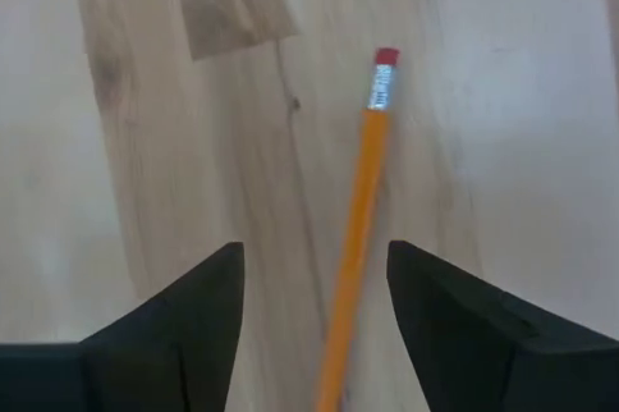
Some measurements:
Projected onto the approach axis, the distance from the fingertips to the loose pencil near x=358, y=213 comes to 3.3 cm.
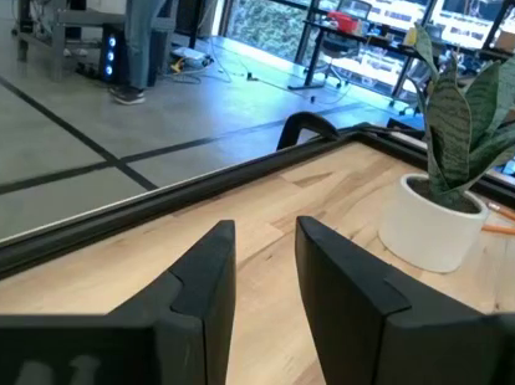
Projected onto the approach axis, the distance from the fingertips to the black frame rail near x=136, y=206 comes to 27.3 cm.
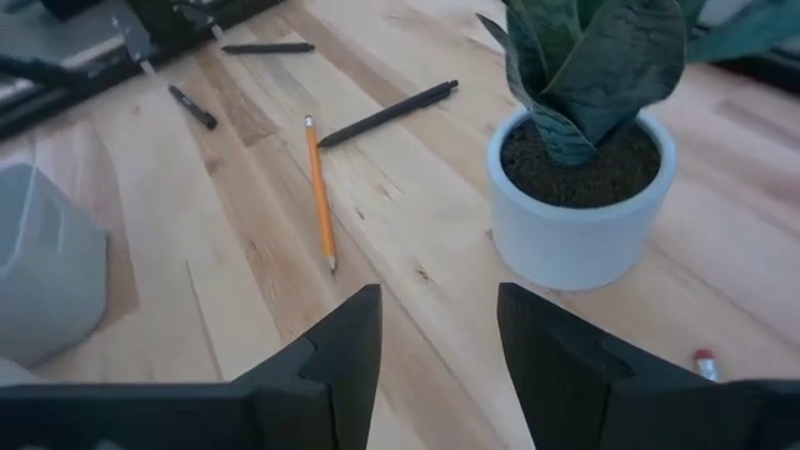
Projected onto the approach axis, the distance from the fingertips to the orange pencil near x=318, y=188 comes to 24.0 cm.
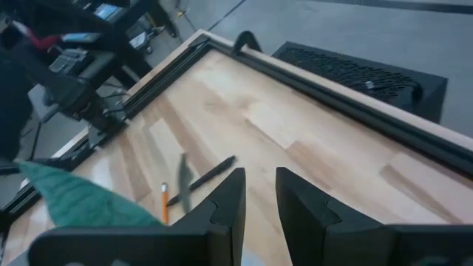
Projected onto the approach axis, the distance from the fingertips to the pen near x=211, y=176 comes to 25.8 cm.
